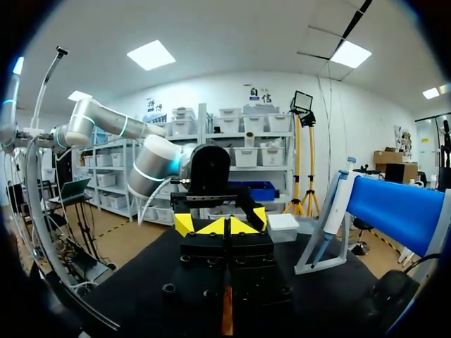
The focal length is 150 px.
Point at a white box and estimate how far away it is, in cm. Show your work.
Position in the image: (244, 155)
Opposite edges: (235, 157), (256, 157)
Span in the image = 256 - 235 = 21 px
Physical span ≈ 24.9 cm
Depth = focal length · physical span / span in the image = 150 · 24.9 / 21 = 177.9 cm
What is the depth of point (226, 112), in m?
1.912
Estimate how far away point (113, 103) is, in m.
2.708
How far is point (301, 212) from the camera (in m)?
1.641
